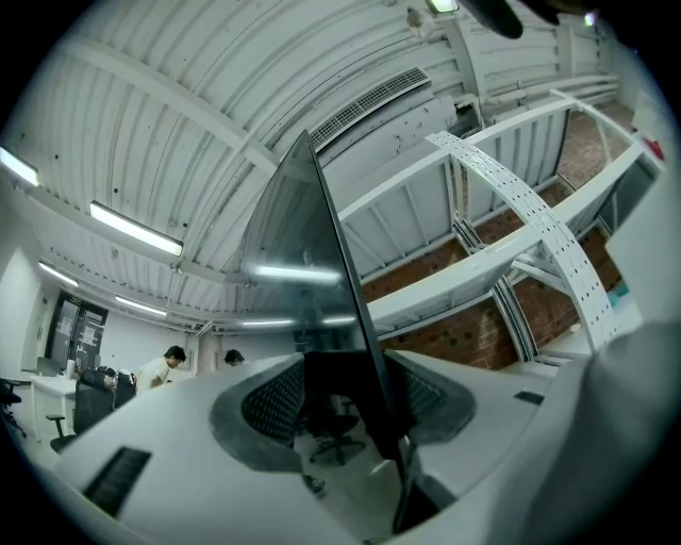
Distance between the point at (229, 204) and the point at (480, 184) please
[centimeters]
209.7

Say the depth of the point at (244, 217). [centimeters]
162.0

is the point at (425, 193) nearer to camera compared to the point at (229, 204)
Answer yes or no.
yes

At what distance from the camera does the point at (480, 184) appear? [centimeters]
59.8

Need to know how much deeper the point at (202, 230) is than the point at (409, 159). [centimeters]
49.3

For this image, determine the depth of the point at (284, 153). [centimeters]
118.3

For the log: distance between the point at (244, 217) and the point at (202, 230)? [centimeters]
60.6

